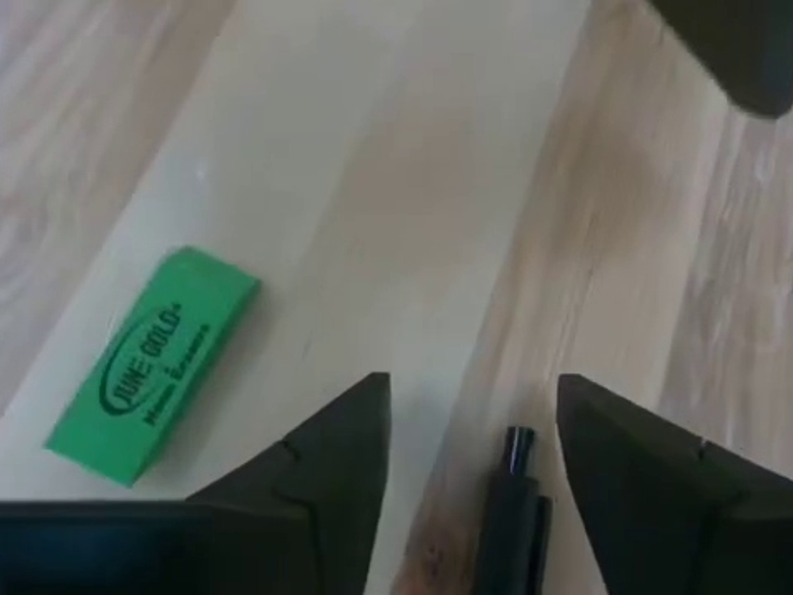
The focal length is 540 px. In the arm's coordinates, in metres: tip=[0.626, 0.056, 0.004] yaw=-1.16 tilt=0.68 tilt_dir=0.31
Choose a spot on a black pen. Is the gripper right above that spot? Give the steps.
Black pen: pixel (516, 518)
Spot straight below the gripper: (469, 398)
Gap right in the picture: about 0.009 m
Gap up in the picture: about -0.025 m
Picture right, in the arm's axes = (cos(yaw), sin(yaw)) = (cos(-1.16), sin(-1.16)) = (0.399, -0.917)
Picture up, in the arm's axes = (-sin(yaw), cos(yaw)) = (0.917, 0.399)
Move = gap right * picture right + gap up * picture up = 0.009 * (0.399, -0.917) + (-0.025) * (0.917, 0.399) = (-0.019, -0.018) m
New position = tip + move = (0.626, 0.056) + (-0.019, -0.018) = (0.607, 0.038) m
Distance to move = sqrt((-0.019)^2 + (-0.018)^2) = 0.026 m
Lined up (within 0.02 m)? 0.026 >= 0.02, so no
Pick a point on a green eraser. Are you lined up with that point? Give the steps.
Green eraser: pixel (137, 389)
Spot straight below the gripper: (469, 398)
Gap right in the picture: about -0.068 m
Gap up in the picture: about 0.000 m
Picture right, in the arm's axes = (cos(yaw), sin(yaw)) = (cos(-1.16), sin(-1.16)) = (0.399, -0.917)
Picture up, in the arm's axes = (-sin(yaw), cos(yaw)) = (0.917, 0.399)
Move = gap right * picture right + gap up * picture up = -0.068 * (0.399, -0.917) + 0.000 * (0.917, 0.399) = (-0.027, 0.062) m
New position = tip + move = (0.626, 0.056) + (-0.027, 0.062) = (0.599, 0.118) m
Distance to move = sqrt((-0.027)^2 + 0.062^2) = 0.068 m
Lined up (within 0.02 m)? 0.068 >= 0.02, so no
